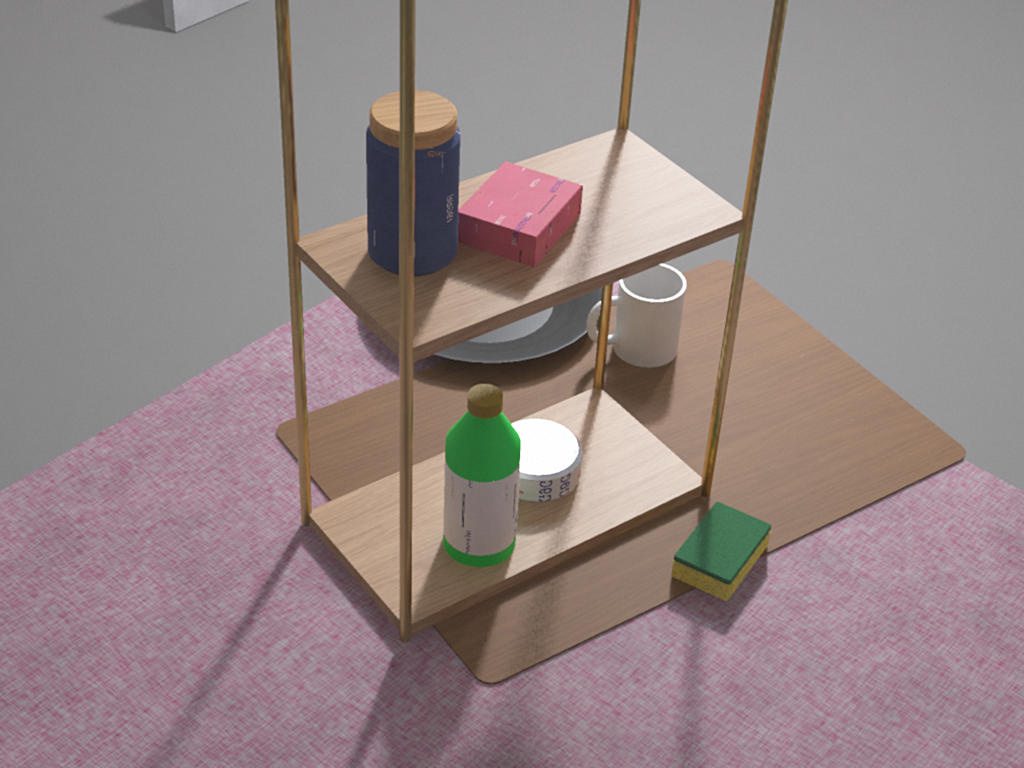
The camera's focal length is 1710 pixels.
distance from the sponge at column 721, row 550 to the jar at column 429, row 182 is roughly 0.46 metres
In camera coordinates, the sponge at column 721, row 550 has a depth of 1.53 metres.
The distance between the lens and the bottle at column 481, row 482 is 1.45 metres.
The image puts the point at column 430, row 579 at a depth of 1.50 metres.
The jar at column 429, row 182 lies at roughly 1.28 metres from the camera.
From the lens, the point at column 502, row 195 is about 1.38 metres away.
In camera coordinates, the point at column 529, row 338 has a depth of 1.79 metres.
